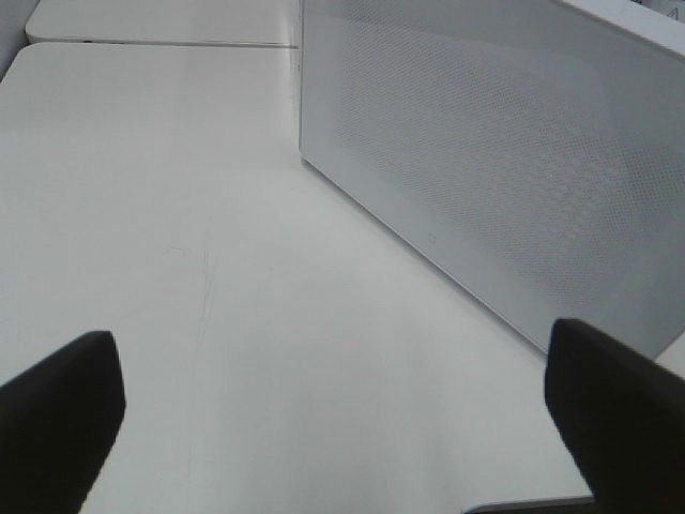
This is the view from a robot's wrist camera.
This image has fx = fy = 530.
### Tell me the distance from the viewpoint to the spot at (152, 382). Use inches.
It's 14.9 inches away.

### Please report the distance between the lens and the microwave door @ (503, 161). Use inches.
13.6 inches.

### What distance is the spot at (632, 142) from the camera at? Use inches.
The spot at (632, 142) sits about 10.8 inches away.

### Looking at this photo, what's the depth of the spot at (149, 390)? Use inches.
Estimated at 14.8 inches.

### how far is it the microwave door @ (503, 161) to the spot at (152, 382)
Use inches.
Somewhere around 11.3 inches.

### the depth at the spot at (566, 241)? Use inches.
About 13.3 inches from the camera.

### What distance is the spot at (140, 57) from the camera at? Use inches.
Around 26.2 inches.

